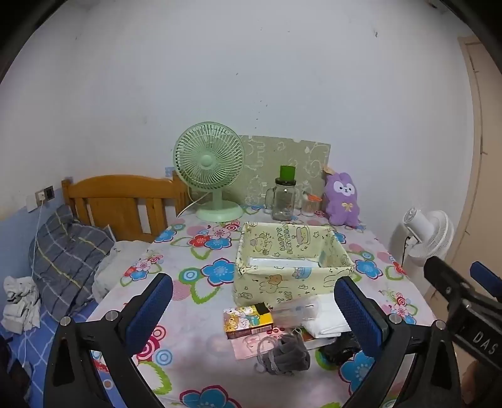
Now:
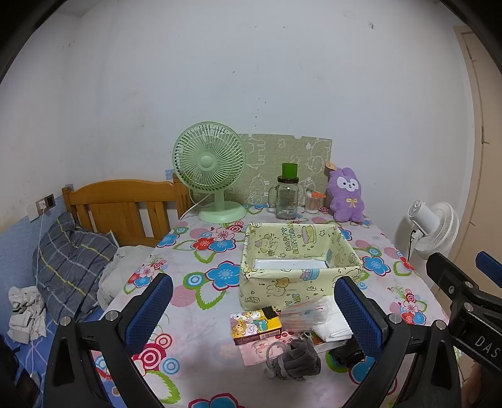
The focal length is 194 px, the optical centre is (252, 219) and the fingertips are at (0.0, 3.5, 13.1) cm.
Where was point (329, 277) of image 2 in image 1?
[321, 276]
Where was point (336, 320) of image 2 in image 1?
[326, 318]
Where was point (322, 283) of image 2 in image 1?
[314, 282]
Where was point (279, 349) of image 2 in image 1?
[270, 344]
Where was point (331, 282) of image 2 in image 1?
[322, 281]
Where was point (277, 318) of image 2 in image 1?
[269, 314]
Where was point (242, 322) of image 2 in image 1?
[235, 317]
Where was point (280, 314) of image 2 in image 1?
[272, 310]
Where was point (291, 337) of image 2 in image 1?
[281, 333]
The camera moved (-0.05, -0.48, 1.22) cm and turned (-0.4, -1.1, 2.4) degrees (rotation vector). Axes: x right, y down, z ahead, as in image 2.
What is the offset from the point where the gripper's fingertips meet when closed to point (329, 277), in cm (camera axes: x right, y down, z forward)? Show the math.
Same point in image 1: (321, 276)
Lens distortion: small
Corrected for the turn = (321, 276) rotated by (0.4, 1.1, -2.4) degrees = (327, 272)
Disparity in y = 272 - 277 = -5 px, too small to triangulate
Depth ≈ 26.5 cm
Right of the camera ≈ 11.5 cm
Down from the camera ≈ 8.7 cm
Offset = (right, down, depth) - fingertips = (11.5, 8.7, 26.5) - (0.0, 3.5, 13.1) = (11.5, 5.2, 13.4) cm
Would closing now pinch that exact spot? no
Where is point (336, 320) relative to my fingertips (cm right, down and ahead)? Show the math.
Same point in image 1: (326, 318)
Lens distortion: too large to triangulate
Depth ≈ 21.3 cm
Right of the camera ≈ 11.1 cm
Down from the camera ≈ 13.4 cm
Offset = (right, down, depth) - fingertips = (11.1, 13.4, 21.3) - (0.0, 3.5, 13.1) = (11.1, 9.9, 8.2) cm
Would closing now pinch that exact spot? no
